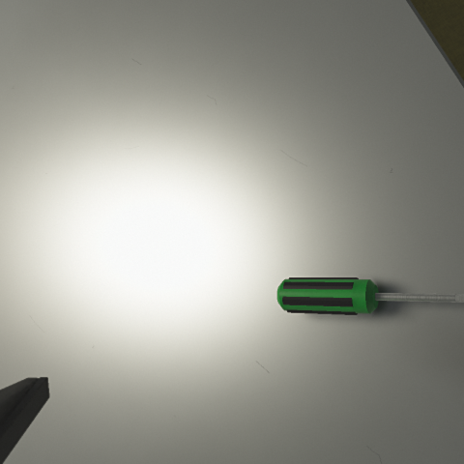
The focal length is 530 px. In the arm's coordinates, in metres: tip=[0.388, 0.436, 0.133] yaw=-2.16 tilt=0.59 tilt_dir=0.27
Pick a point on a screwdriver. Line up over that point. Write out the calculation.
Screwdriver: at (347, 296)
Going straight down, the gripper lands at: (411, 341)
Error right in the image ≈ -0.028 m
Error up in the image ≈ 0.022 m
Image right, in the arm's axes = (cos(yaw), sin(yaw)) = (cos(-2.16), sin(-2.16)) = (-0.556, -0.831)
Image up, in the arm's axes = (-sin(yaw), cos(yaw)) = (0.831, -0.556)
Move = error right × image right + error up × image up = -0.028 × (-0.556, -0.831) + 0.022 × (0.831, -0.556) = (0.034, 0.011) m
New position = tip + move = (0.388, 0.436) + (0.034, 0.011) = (0.422, 0.447) m
Distance to move = √(0.034² + 0.011²) = 0.036 m
Lined up already (within 0.02 m)? 0.036 ≥ 0.02, so no
